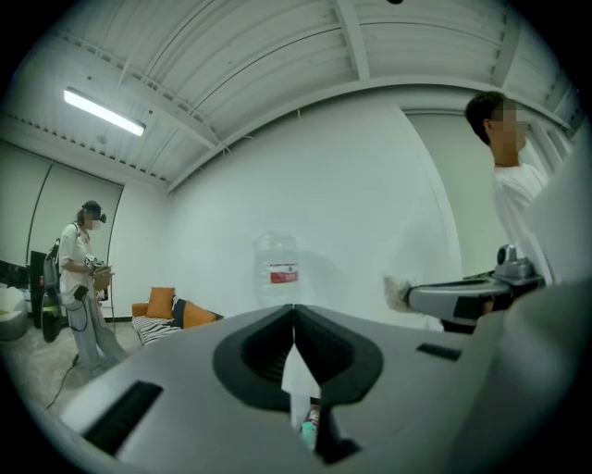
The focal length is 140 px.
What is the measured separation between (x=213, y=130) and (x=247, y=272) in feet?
6.300

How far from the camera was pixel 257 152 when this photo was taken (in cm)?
142.6

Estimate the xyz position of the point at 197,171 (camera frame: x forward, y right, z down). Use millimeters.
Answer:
(2056, -1754, -1167)

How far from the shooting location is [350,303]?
0.781 metres

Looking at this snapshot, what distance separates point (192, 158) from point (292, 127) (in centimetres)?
183.6

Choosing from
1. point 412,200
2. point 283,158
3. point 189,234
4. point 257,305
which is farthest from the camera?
point 189,234

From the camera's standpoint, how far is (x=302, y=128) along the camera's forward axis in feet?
4.057

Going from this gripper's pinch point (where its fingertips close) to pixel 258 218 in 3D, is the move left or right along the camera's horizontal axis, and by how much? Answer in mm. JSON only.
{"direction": "left", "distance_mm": 340}

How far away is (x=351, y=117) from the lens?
103.5cm

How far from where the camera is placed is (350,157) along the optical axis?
0.969 meters

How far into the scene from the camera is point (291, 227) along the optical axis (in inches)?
41.53

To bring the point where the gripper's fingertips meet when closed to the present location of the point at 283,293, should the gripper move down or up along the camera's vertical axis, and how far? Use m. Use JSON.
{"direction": "down", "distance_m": 0.246}

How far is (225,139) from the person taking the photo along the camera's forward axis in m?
1.480

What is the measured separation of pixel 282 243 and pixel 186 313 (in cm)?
138.2

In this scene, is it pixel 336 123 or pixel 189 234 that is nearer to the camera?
pixel 336 123

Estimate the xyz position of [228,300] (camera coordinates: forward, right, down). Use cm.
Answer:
(119.1, -63.7, 60.6)

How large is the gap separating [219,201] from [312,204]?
1.171m

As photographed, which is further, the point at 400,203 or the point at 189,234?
the point at 189,234

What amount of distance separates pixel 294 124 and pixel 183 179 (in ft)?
7.255

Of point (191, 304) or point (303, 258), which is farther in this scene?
point (191, 304)

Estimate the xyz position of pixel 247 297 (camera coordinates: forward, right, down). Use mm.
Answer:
(1110, -416, 523)

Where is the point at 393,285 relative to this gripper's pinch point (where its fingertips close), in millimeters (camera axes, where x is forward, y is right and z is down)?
(34, 111, 6)

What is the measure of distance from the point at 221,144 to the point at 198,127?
1.264 feet

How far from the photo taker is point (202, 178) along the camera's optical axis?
74.91 inches

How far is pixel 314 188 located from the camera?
104.5 centimetres

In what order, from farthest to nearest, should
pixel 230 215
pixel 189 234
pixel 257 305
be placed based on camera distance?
pixel 189 234 → pixel 230 215 → pixel 257 305

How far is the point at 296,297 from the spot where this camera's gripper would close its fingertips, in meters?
0.712
